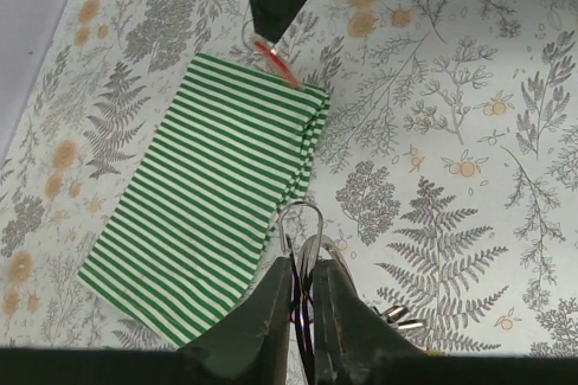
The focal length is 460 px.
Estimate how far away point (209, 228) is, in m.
0.445
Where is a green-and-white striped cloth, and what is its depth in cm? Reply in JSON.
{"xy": [173, 258], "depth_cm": 45.2}
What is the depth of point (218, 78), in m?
0.486
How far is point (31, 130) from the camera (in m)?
0.614
